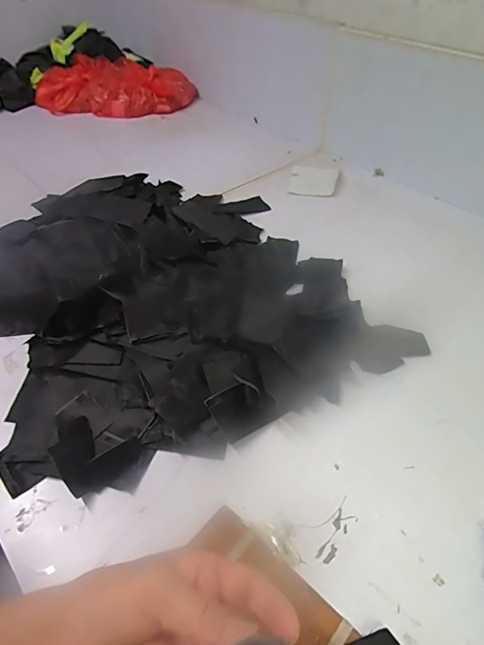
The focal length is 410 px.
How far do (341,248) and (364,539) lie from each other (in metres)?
0.464

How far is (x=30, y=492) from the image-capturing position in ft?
1.351

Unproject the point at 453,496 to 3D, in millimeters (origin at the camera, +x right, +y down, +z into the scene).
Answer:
(210, 173, 410)

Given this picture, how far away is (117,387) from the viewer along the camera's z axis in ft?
1.563

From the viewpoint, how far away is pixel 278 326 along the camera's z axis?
498 mm

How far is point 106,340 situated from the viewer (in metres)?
0.489

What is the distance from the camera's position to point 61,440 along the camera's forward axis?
41.6 centimetres

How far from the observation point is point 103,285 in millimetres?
552

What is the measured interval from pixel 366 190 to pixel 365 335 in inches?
16.09

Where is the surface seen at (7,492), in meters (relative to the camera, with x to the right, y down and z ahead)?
(-0.236, 0.172, 0.415)

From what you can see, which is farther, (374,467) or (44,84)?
(44,84)

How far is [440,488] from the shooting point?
416 mm

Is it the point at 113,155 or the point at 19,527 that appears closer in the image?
the point at 19,527

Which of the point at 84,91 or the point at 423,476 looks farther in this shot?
the point at 84,91

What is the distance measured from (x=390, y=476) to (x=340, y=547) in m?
0.091

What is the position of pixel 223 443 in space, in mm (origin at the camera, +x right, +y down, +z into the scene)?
(-20, 131, 443)

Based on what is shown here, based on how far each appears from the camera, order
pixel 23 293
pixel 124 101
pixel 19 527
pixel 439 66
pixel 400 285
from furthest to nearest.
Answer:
pixel 124 101 > pixel 439 66 > pixel 400 285 > pixel 23 293 > pixel 19 527

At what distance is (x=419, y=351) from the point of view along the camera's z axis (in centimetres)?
53.4

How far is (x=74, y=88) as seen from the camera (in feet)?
3.874

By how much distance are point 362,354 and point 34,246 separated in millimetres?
507

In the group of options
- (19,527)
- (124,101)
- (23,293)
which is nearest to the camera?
(19,527)

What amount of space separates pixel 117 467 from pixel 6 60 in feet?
4.413

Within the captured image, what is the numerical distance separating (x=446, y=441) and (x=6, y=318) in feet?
1.881
